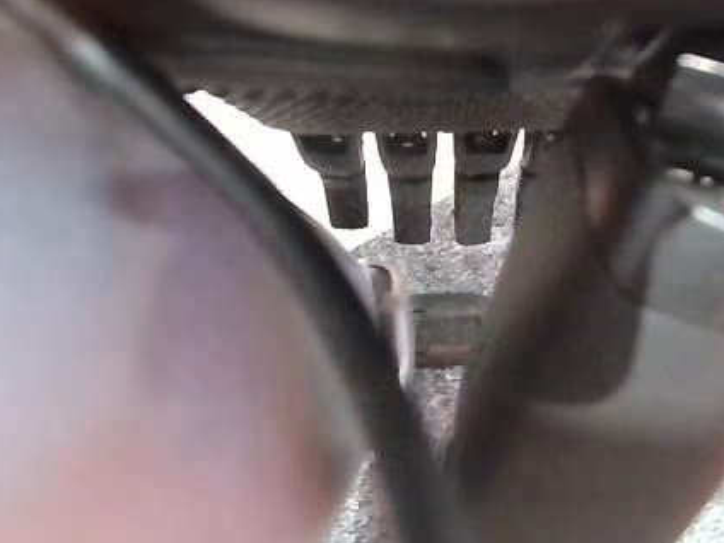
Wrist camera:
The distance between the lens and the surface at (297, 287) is 7.3 centimeters.
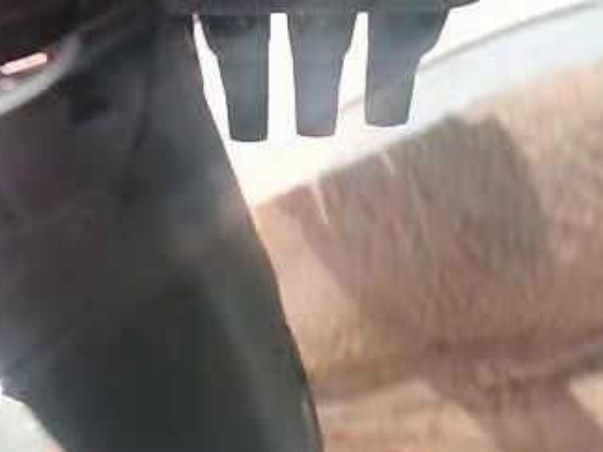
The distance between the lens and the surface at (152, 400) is 7.4 centimeters.
